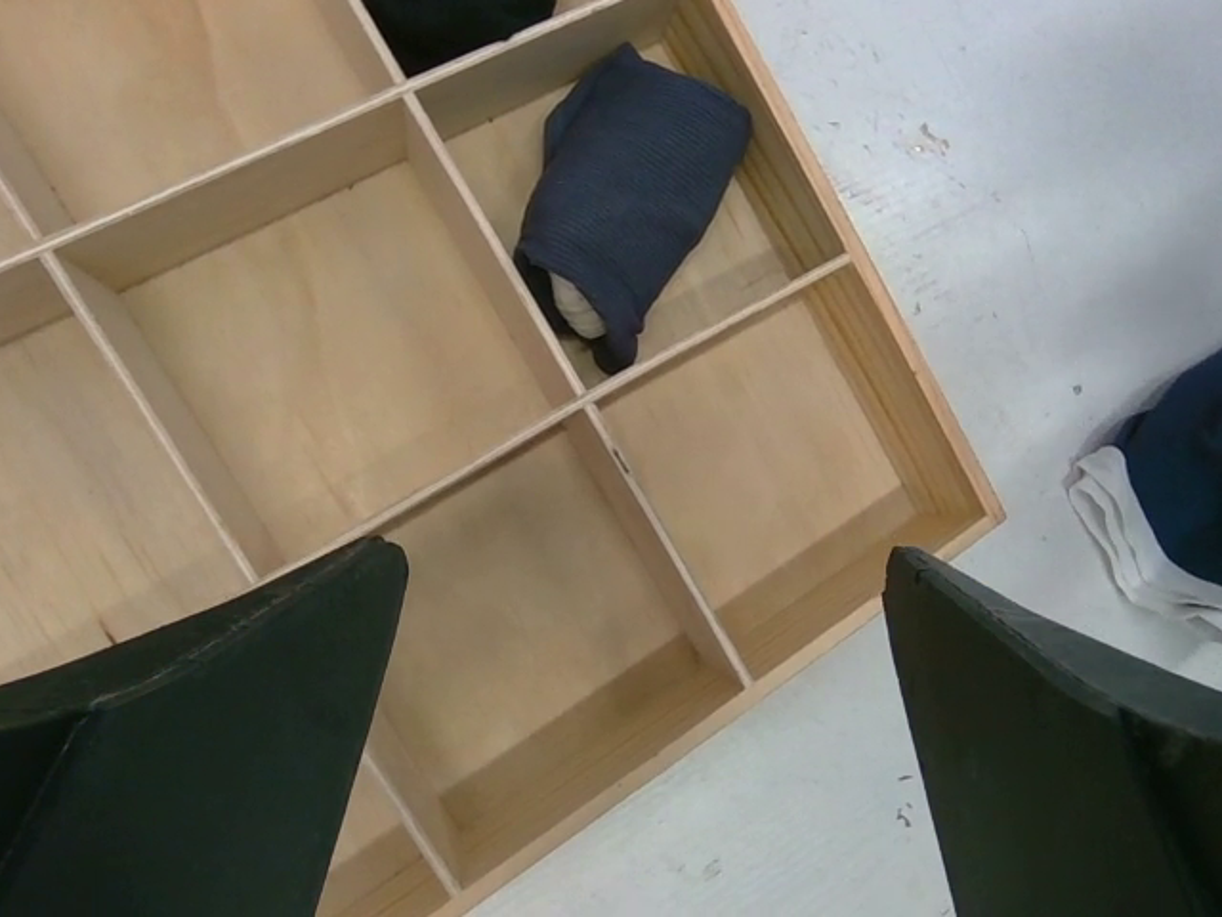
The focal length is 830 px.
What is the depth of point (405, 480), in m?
0.29
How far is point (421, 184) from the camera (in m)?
0.29
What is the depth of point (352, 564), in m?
0.13
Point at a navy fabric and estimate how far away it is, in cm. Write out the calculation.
Position in the image: (646, 132)
Opposite edges: (545, 172), (693, 246)
Apparent span = sqrt((693 - 545)^2 + (246 - 172)^2) = 165 px
True span: about 5.5 cm
Depth = focal length * true span / apparent span = 830 * 5.5 / 165 = 27.7 cm
